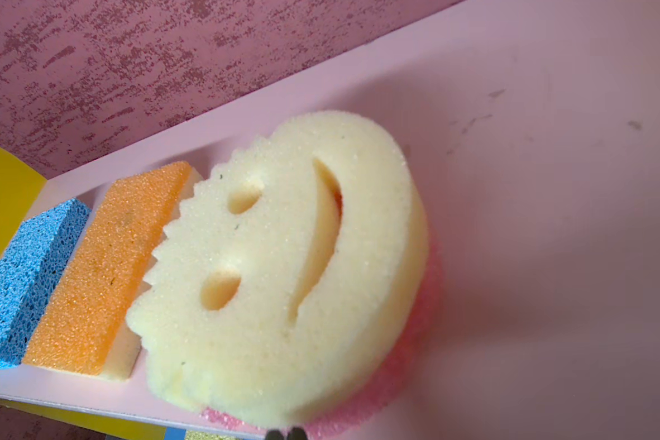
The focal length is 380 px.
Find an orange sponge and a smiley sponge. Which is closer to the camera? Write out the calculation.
Orange sponge: pixel (82, 339), depth ≈ 17.7 cm
Smiley sponge: pixel (269, 316), depth ≈ 10.1 cm
Comparison: 10.1 < 17.7
Closer: smiley sponge
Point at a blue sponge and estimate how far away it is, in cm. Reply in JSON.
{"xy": [12, 302], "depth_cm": 25.1}
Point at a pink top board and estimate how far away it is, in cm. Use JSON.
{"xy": [600, 106], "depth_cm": 12.6}
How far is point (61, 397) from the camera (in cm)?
19.5
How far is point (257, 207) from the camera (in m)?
0.128
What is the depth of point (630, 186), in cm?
10.8
